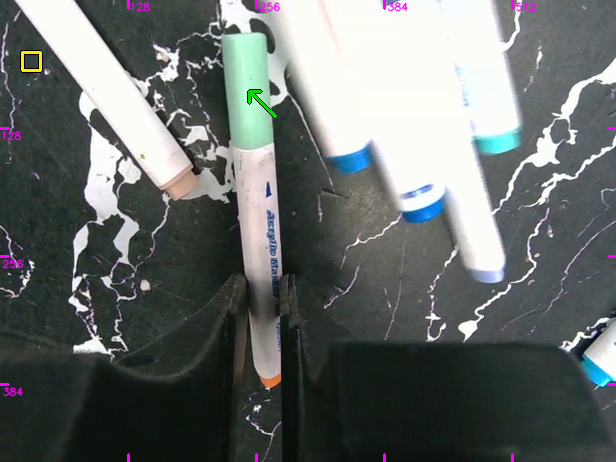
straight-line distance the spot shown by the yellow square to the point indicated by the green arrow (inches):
2.6
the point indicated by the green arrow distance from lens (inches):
4.4
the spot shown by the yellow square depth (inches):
4.6
